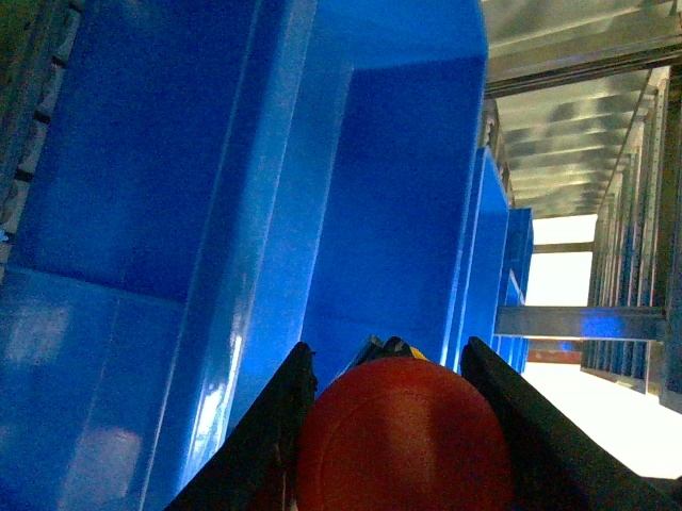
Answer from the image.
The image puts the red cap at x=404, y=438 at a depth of three inches.
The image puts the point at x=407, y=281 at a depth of seventeen inches.
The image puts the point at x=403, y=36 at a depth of seventeen inches.
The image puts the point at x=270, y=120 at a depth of five inches.
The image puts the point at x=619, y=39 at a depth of thirty-seven inches.
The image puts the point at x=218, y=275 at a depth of four inches.
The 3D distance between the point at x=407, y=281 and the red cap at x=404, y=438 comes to fourteen inches.
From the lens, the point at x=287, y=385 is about three inches away.
